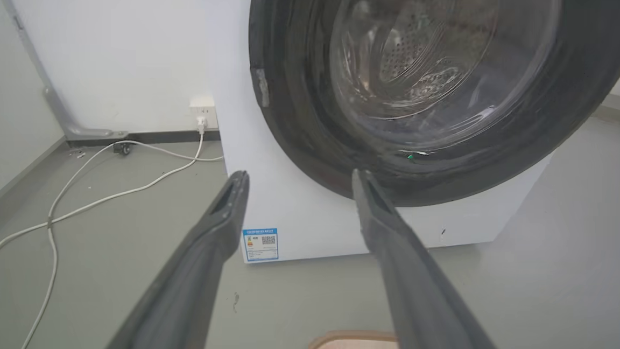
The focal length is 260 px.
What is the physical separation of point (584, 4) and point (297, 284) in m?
0.66

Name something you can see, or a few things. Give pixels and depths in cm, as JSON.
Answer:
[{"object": "wall socket", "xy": [204, 106], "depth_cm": 97.8}]

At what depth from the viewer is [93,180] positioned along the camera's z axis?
2.847ft

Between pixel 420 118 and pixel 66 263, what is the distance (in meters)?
0.87

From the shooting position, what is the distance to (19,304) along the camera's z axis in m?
0.54

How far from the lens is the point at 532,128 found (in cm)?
38.6

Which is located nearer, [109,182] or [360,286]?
[360,286]

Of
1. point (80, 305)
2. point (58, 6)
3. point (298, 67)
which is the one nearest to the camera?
point (298, 67)

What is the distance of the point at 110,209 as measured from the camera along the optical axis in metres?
0.78

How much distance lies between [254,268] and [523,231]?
73.5 centimetres

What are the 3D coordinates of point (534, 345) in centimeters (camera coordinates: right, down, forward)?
(43.7, 33.5, 50.5)

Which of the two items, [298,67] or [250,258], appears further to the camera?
[250,258]

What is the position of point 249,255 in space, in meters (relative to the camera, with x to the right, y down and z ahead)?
(-0.133, 0.178, 0.591)

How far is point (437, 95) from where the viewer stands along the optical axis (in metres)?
0.43

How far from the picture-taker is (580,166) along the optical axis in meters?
0.97

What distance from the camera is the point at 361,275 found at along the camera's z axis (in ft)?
2.04

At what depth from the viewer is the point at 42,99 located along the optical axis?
2.645ft

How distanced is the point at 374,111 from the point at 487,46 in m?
0.19
